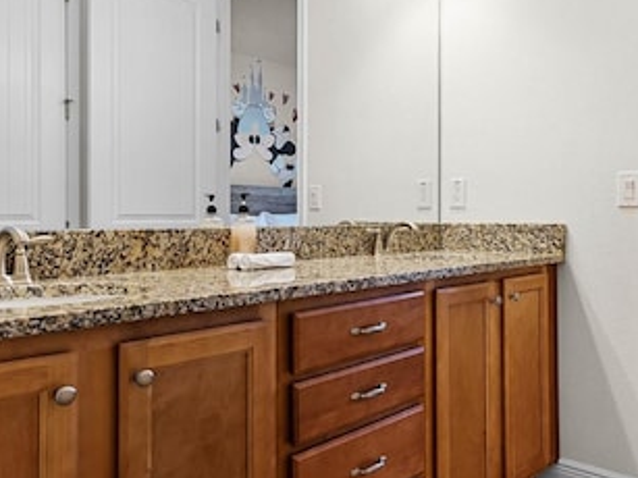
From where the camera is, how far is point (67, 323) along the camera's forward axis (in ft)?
3.32

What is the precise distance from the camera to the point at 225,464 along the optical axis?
4.01 feet

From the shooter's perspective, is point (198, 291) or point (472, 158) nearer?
point (198, 291)

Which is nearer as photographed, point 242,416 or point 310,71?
point 242,416

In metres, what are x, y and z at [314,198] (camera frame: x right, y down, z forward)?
(-0.01, -0.14, 2.24)

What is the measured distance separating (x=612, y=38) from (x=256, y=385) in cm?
169

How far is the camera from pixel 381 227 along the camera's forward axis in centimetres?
247

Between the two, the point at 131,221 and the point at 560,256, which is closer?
the point at 131,221

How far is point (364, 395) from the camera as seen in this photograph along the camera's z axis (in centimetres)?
151

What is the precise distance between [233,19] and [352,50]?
60 cm

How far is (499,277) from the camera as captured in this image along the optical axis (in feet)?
6.50

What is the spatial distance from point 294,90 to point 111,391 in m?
1.34

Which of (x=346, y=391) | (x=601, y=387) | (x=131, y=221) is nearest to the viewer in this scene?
(x=346, y=391)

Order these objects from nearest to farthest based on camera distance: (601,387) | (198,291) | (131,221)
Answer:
(198,291)
(131,221)
(601,387)

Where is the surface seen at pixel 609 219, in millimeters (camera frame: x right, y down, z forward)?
(995, -67, 2126)

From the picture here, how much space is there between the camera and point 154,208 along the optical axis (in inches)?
69.5

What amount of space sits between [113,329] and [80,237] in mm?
602

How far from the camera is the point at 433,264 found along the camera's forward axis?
72.3 inches

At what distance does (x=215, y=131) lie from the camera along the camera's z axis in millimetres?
1894

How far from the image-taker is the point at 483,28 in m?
2.47

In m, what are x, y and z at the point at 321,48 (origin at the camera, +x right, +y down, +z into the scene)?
(0.01, -0.67, 2.28)

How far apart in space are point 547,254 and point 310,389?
1.20 m

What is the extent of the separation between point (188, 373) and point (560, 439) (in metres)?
1.63
